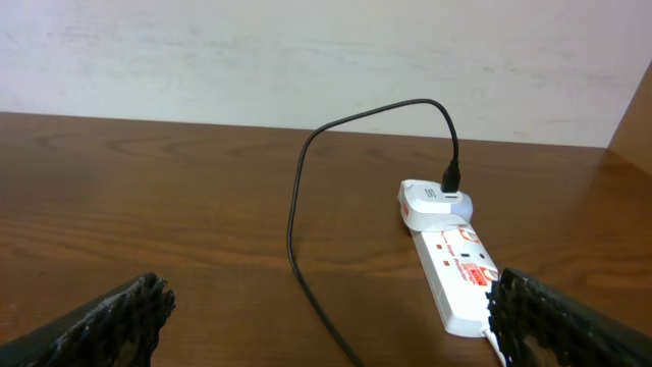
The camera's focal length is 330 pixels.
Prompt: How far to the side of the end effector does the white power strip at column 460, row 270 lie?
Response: Best guess: 12.4 cm right.

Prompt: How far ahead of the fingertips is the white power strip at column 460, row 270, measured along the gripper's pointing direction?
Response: 16.7 cm ahead.

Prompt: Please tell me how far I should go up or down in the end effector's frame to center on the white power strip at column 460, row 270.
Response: Go 12.6 cm down.

